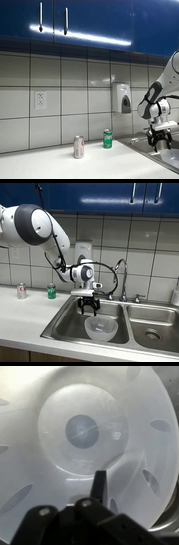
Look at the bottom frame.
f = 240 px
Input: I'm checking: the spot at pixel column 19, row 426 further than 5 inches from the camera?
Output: Yes
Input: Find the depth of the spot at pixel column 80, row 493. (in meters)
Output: 0.237 meters
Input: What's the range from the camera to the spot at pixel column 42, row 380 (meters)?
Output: 0.217 meters
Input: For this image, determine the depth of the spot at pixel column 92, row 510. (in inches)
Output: 4.3 inches
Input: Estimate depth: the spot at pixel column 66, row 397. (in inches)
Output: 9.0 inches
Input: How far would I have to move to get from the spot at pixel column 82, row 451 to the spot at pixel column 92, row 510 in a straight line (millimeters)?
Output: 134 millimeters
